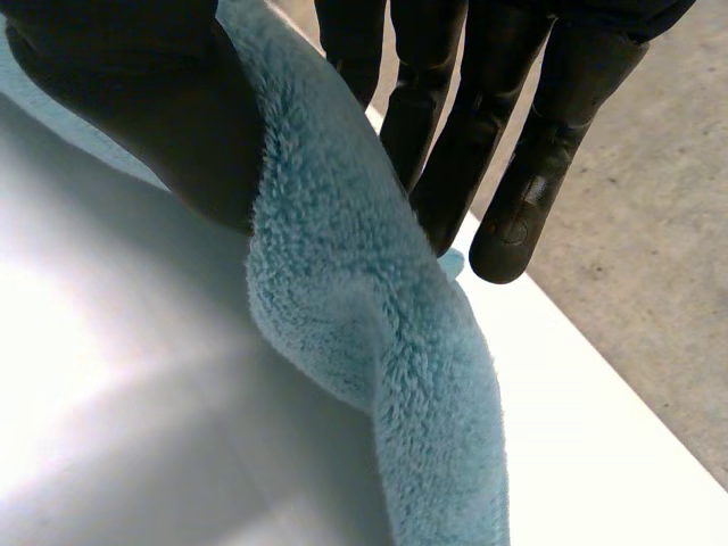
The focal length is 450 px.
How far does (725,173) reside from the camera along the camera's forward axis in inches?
20.11

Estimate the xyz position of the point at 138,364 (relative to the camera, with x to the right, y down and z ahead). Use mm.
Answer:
(-113, 48, 226)

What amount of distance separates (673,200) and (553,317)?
8.03 inches

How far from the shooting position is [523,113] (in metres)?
0.632

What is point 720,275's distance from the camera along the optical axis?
52.7cm

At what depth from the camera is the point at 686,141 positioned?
528 mm

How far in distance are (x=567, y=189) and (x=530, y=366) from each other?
0.862 ft

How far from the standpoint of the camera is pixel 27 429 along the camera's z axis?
0.183m

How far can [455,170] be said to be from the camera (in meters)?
0.132

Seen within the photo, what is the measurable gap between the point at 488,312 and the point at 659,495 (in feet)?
0.857

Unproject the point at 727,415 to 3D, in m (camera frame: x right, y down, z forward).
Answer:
(0.450, 0.179, 0.544)

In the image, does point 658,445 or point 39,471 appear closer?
point 39,471

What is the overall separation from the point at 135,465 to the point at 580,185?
60.2cm

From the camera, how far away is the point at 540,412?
0.461 metres

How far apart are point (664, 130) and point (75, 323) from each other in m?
0.633

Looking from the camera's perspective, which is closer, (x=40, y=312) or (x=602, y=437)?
(x=40, y=312)

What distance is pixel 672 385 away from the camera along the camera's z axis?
57.2cm

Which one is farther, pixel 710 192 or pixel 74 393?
pixel 710 192

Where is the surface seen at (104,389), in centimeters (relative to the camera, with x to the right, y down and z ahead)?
(-12.1, 5.7, 21.0)

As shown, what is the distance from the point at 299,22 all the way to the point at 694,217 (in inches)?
28.39

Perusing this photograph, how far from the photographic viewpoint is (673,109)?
53.0 centimetres
